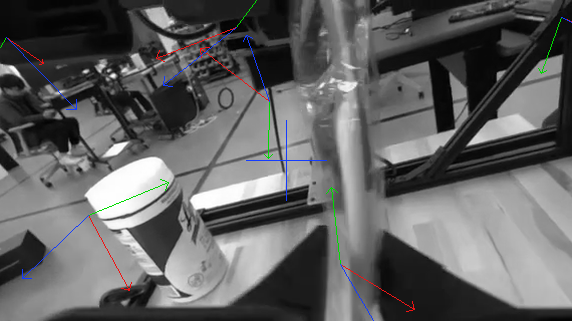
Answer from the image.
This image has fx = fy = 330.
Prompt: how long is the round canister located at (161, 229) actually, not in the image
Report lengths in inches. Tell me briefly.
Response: Probably 9.1 inches.

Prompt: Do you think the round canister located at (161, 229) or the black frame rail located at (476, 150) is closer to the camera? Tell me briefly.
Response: I'd say the round canister.

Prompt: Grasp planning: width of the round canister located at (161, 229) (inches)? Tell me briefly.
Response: 4.2 inches or so.

